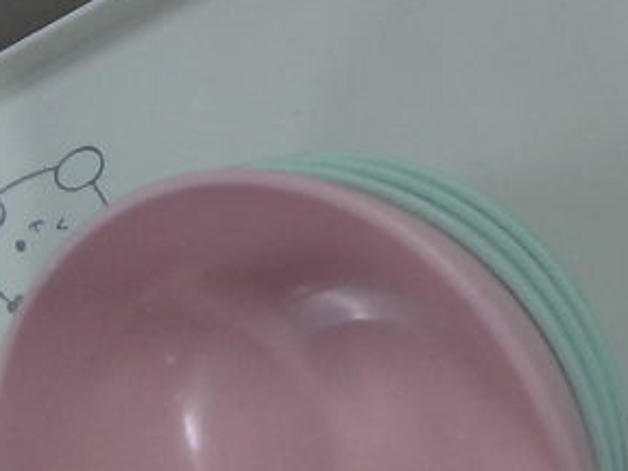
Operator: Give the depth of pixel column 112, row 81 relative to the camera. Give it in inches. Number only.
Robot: 12.6
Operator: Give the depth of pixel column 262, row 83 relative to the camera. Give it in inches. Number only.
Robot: 11.8
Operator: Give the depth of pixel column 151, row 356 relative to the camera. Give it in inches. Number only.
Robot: 9.9
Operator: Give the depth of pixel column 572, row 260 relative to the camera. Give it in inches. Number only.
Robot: 10.6
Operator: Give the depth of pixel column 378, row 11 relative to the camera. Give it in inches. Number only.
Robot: 11.2
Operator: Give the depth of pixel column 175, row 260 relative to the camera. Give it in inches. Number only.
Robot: 9.1
